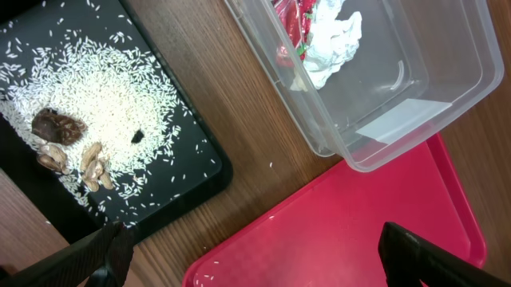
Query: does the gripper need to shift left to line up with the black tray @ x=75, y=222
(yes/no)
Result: Yes
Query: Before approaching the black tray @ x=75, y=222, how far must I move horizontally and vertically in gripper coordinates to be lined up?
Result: 0.207 m to the left; 0.138 m down
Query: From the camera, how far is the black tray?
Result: 0.294 m
